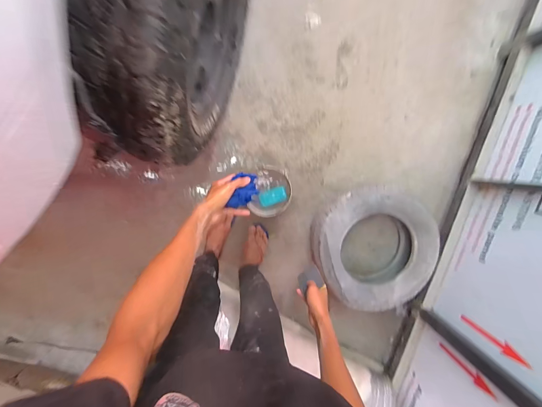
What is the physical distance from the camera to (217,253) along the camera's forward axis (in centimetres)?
130.1

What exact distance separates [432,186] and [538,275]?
50.9 centimetres

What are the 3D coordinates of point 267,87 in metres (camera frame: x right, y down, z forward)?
(-0.014, -0.530, 1.254)

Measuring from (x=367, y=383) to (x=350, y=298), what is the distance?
1.445ft

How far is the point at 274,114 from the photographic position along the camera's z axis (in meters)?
1.285

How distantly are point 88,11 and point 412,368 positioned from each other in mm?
1713

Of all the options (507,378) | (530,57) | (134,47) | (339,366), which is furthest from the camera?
(530,57)

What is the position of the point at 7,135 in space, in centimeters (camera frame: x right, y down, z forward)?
(-27.8, -7.2, 29.2)

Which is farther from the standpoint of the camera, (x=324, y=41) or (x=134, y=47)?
(x=324, y=41)

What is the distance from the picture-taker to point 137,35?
47.6cm

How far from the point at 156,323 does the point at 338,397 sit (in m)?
0.263

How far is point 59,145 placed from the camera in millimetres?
360

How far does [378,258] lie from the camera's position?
141.8cm

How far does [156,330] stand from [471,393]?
1.318 meters

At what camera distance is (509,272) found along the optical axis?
3.719 feet

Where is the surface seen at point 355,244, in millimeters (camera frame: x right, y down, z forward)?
(433, 211, 1433)

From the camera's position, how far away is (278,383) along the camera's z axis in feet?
1.168

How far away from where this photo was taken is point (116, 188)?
134.0 cm

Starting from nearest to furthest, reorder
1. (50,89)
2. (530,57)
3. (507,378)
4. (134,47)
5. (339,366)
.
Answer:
(50,89), (134,47), (339,366), (507,378), (530,57)

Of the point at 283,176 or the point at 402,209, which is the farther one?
the point at 402,209

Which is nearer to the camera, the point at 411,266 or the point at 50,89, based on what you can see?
the point at 50,89

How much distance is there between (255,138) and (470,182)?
1010 mm

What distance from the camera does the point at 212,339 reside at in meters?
0.709
